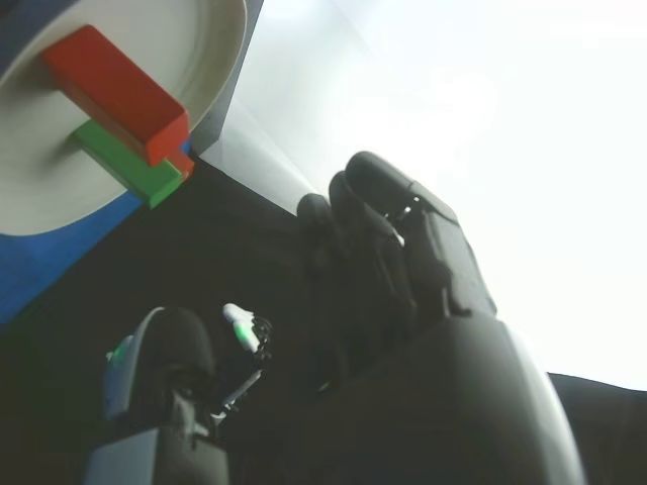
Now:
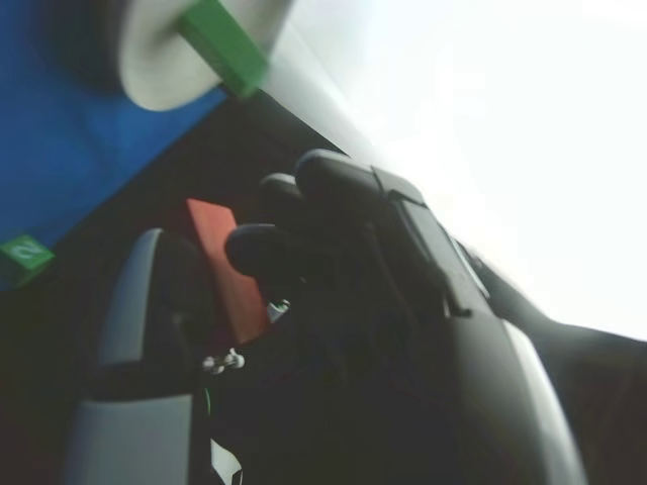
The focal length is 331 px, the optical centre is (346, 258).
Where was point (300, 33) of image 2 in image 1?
[246, 110]
